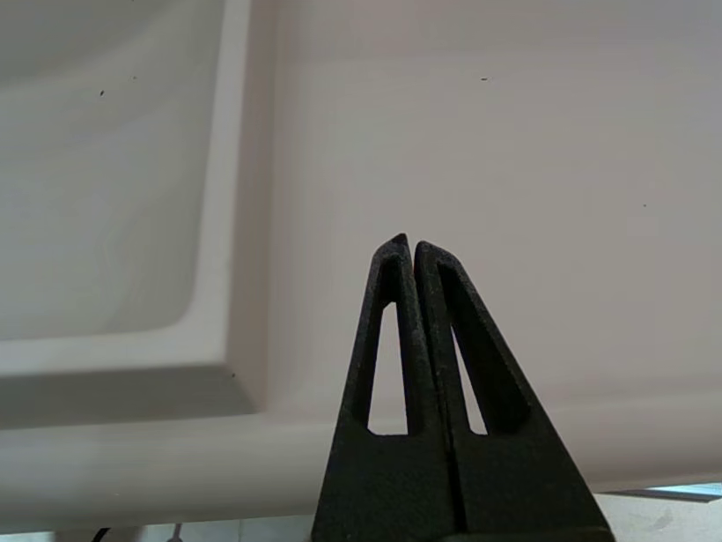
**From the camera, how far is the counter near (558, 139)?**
approximately 32.0 centimeters

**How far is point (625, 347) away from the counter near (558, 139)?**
approximately 12.8 centimeters

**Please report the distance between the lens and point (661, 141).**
approximately 31.6 centimeters

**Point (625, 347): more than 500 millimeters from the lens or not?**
no

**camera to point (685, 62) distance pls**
approximately 34.6 centimeters

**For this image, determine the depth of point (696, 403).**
approximately 23.5 centimeters

